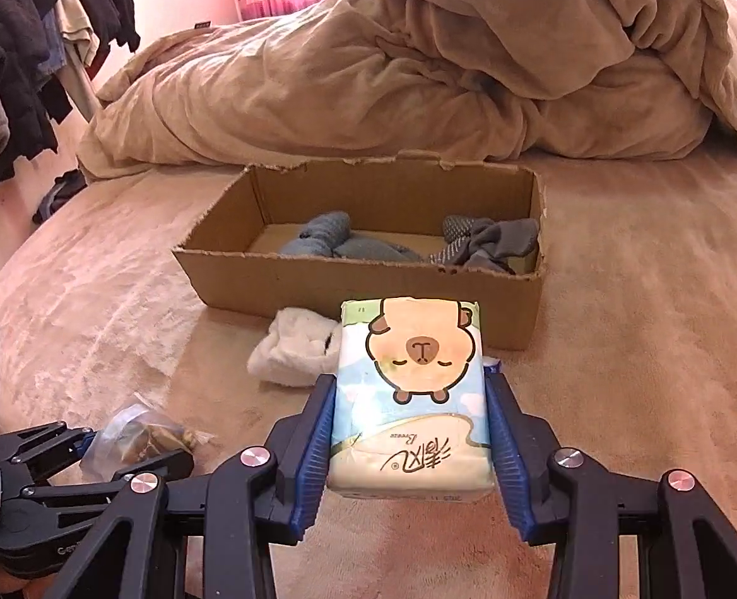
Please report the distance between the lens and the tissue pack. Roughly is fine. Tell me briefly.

Approximately 4 in.

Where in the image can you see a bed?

column 669, row 323

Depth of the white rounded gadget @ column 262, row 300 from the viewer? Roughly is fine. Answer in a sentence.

I'd need a view that shows the white rounded gadget, and this one doesn't.

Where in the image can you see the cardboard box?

column 366, row 279

